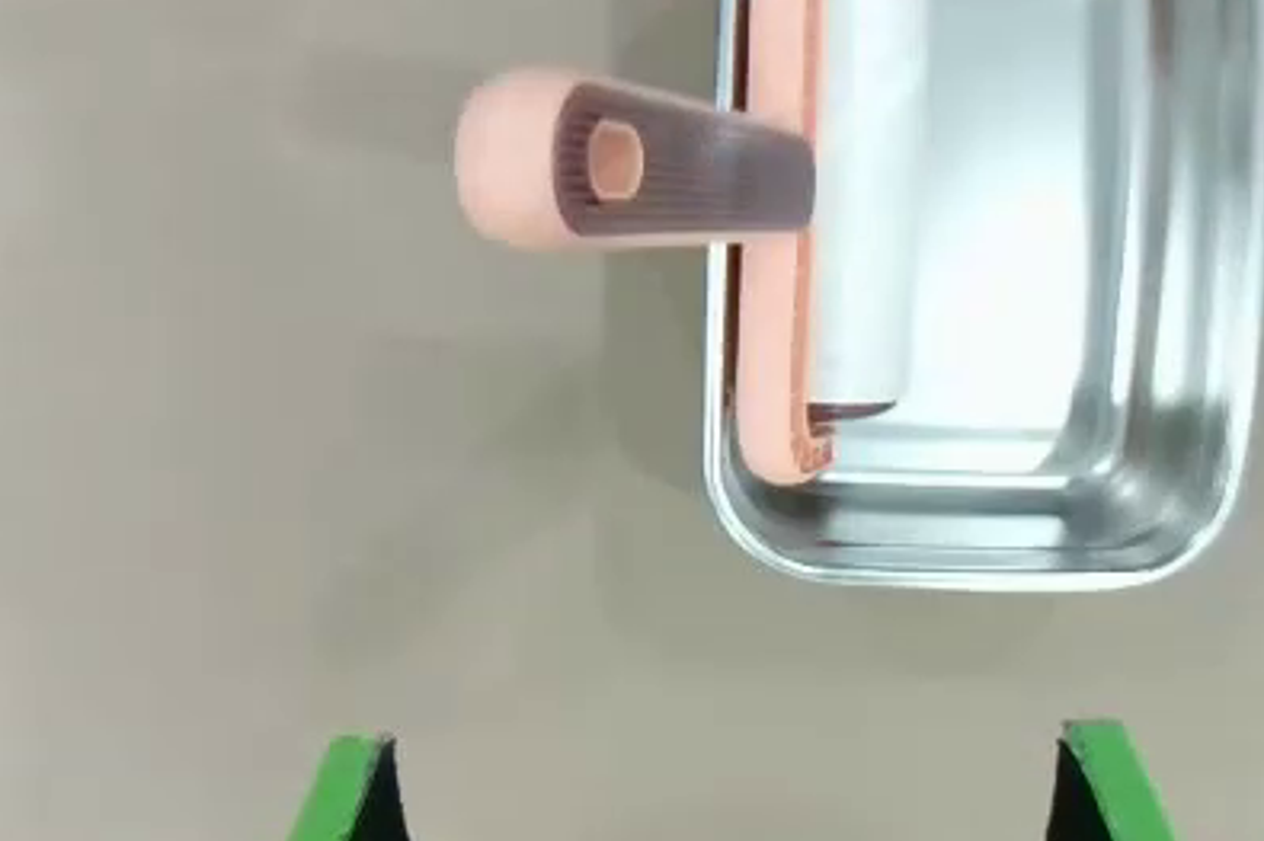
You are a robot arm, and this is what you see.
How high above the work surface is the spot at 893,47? Approx. 1.9 inches
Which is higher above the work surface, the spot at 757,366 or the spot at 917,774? The spot at 757,366
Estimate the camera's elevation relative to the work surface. Approx. 12.0 inches
